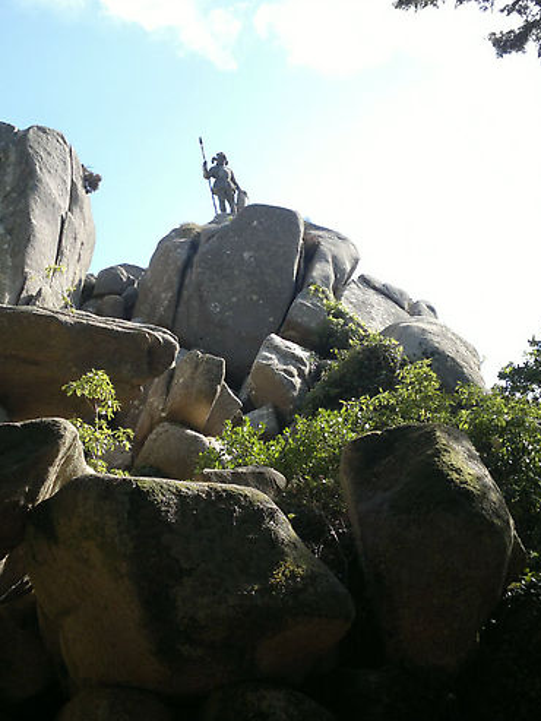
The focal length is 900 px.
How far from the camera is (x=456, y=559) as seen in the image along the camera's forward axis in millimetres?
5522

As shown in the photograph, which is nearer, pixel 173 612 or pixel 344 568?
pixel 173 612

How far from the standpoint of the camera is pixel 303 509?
7.06 metres

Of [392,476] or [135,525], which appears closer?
[135,525]

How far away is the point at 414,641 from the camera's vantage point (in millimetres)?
5513

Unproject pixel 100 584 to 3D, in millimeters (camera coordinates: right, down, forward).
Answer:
(-960, 1260, 5031)

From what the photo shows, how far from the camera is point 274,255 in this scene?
2551cm

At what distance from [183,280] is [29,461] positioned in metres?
20.0

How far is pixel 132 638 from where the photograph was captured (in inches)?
196

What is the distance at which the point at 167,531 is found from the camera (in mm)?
5084

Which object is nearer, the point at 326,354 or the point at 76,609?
the point at 76,609

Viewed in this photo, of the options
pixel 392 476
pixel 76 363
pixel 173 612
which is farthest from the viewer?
pixel 76 363

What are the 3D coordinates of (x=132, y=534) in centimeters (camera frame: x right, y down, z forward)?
(-78, 98, 503)

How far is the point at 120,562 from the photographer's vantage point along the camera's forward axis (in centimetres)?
500

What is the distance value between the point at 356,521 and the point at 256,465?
7.41 feet

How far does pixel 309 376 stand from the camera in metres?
21.1

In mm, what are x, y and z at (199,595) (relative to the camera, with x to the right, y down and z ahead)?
(-397, 1316, 5006)

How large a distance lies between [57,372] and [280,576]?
7.61 metres

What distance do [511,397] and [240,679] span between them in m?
5.22

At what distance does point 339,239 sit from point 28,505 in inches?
912

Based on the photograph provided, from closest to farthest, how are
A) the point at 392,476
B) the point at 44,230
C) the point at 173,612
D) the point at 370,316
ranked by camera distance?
the point at 173,612
the point at 392,476
the point at 44,230
the point at 370,316

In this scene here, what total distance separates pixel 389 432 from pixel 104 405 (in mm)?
5160

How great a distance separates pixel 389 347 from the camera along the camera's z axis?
55.3 ft
